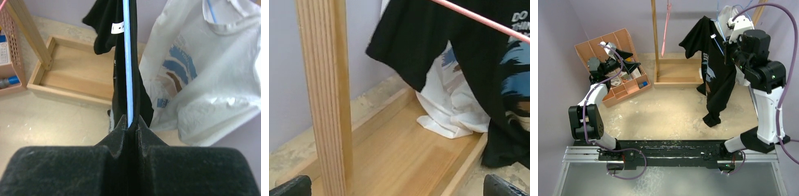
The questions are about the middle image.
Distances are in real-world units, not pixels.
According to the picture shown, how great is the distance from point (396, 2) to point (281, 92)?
0.26m

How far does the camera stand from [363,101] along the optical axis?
0.73 metres

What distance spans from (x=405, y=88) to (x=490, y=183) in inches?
22.65

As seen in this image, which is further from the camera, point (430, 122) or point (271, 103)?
point (430, 122)

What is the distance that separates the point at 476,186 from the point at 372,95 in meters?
0.35

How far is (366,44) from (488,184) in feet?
1.98

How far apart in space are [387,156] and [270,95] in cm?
24.3

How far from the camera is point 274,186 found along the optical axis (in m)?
0.50

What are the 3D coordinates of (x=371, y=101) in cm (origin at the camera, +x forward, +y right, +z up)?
(73.6, -7.0, -1.1)

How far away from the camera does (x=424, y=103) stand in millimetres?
693

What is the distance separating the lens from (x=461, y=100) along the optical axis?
0.67 meters

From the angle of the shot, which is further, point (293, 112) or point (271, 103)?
point (293, 112)

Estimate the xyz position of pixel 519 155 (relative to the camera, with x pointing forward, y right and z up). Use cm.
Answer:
(56.4, 24.2, -11.5)

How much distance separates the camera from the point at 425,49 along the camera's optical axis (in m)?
0.54

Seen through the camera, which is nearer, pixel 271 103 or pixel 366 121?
pixel 271 103

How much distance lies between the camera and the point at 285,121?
1.882 ft

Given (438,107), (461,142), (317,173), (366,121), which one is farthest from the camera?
(438,107)

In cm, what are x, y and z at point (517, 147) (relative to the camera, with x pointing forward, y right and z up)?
(56.1, 23.7, -9.9)

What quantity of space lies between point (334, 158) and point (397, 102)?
35.2 centimetres

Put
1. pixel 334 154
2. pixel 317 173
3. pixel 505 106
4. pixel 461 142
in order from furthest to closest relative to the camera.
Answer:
pixel 461 142, pixel 505 106, pixel 317 173, pixel 334 154

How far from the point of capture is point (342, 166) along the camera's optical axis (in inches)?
13.26

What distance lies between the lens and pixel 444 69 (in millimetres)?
720

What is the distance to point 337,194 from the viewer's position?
37.5cm
